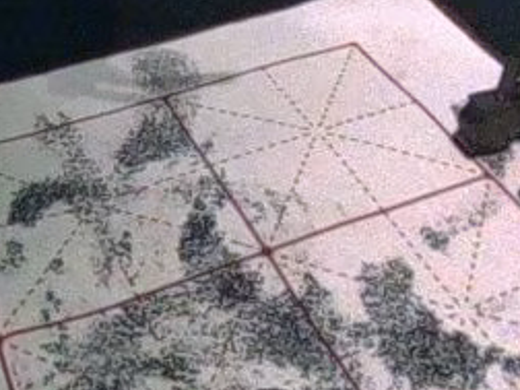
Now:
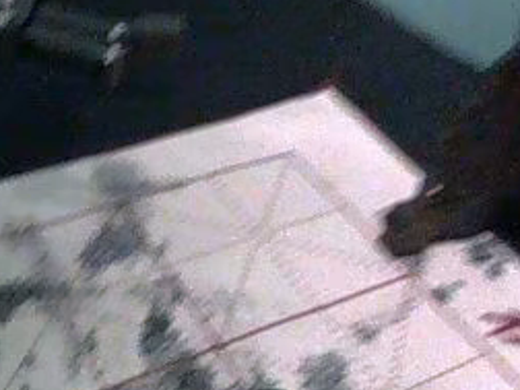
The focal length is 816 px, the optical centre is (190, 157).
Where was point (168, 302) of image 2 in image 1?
[212, 203]
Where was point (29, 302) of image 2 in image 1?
[60, 202]
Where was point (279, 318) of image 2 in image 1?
[337, 221]
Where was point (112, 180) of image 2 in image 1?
[155, 73]
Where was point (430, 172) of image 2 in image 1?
[515, 56]
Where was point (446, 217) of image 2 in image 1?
out of view
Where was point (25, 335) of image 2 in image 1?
[53, 237]
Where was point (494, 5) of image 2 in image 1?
out of view
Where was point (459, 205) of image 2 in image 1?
out of view
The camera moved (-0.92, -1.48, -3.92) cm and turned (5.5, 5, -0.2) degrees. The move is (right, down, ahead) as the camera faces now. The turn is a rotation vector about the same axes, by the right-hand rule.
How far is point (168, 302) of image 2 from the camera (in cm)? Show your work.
Match in image 1: (212, 203)
Lens distortion: small
With the camera's turn undone = (212, 203) rotated by (-5.5, -5, 0.2) degrees = (140, 282)
Shift in x = 140 − 168 = -28 px
Pixels from centre = 140 − 190 = -50 px
Depth = (focal length × move right − pixels from centre × move ahead) ÷ shift = (816 × (-0.92) − (-50) × (-3.92)) ÷ (-28) = (-750.72 − 196) ÷ (-28) = -946.72 ÷ (-28) = 33.8 cm
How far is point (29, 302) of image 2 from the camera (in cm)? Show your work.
Match in image 1: (60, 202)
Lens distortion: small
With the camera's turn undone = (60, 202) rotated by (-5.5, -5, 0.2) degrees = (-16, 282)
Shift in x = -16 − 29 = -45 px
Pixels from centre = -16 − 190 = -206 px
Depth = (focal length × move right − pixels from centre × move ahead) ÷ shift = (816 × (-0.92) − (-206) × (-3.92)) ÷ (-45) = (-750.72 − 807.52) ÷ (-45) = -1558.24 ÷ (-45) = 34.6 cm
